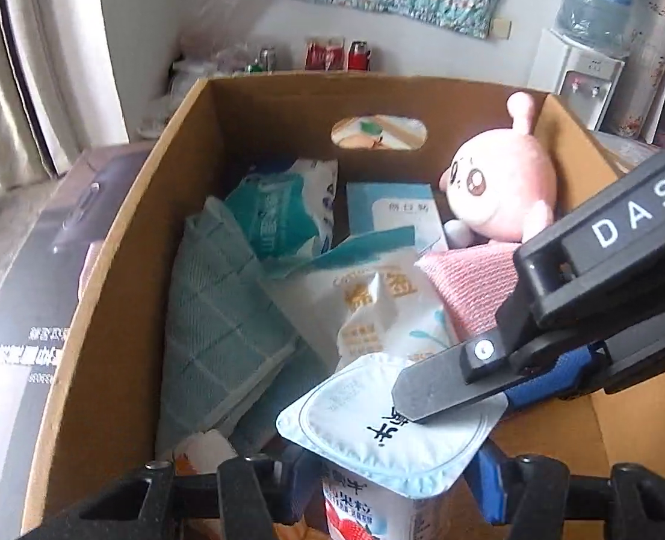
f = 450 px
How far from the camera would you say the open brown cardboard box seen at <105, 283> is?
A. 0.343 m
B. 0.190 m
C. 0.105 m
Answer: B
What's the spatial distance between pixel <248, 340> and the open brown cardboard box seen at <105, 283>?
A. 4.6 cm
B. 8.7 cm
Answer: B
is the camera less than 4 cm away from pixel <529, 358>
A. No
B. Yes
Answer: A
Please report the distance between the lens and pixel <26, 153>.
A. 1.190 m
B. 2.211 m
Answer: A
